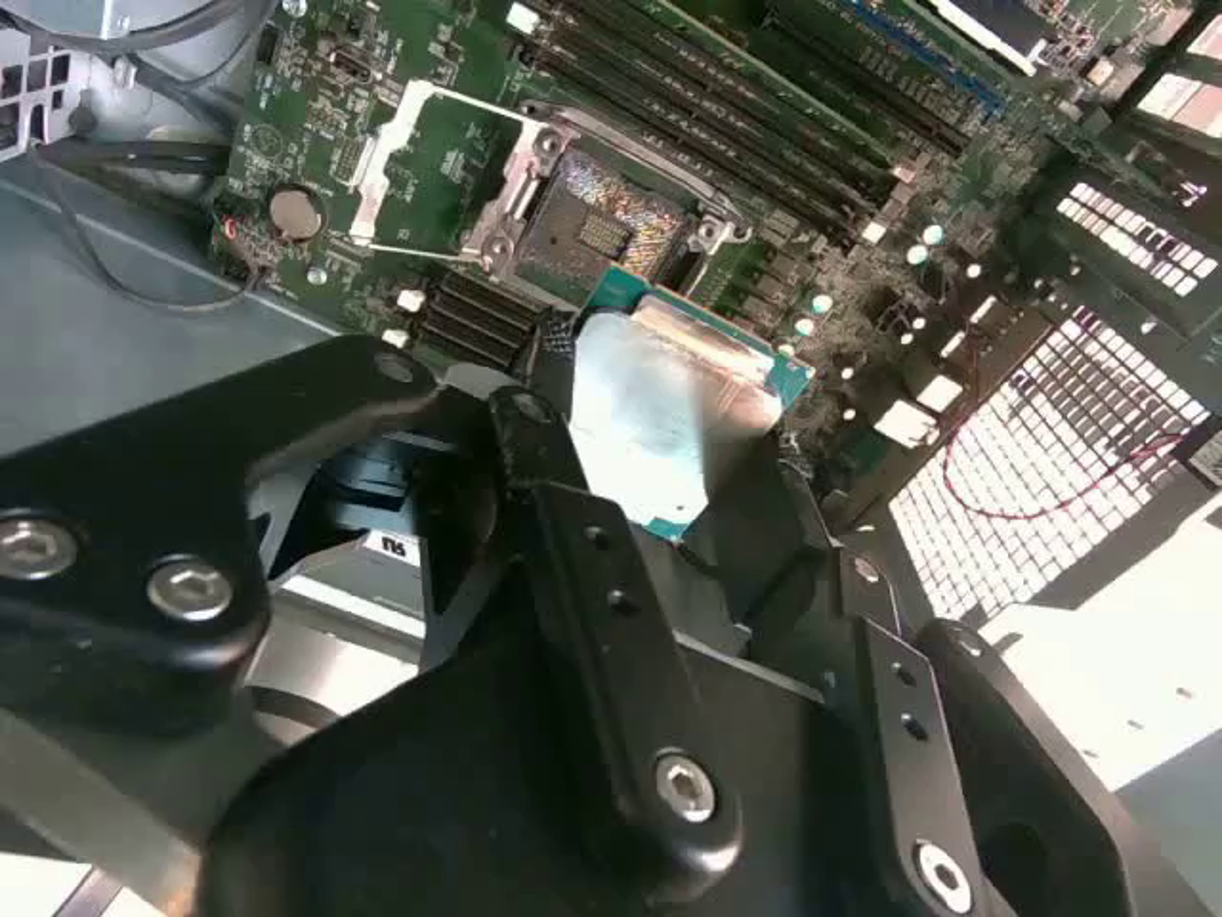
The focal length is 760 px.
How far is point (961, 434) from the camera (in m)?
0.31
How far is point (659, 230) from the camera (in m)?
0.30
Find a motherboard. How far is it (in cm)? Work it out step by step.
Location: (808, 167)
Endpoints: (216, 227), (1005, 227)
Size in pixels = 1005 - 216 = 789 px
Actual size: about 31.0 cm
Distance from the camera = focal length * actual size / size in pixels = 760 * 31.0 / 789 = 29.9 cm
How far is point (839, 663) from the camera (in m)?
0.10
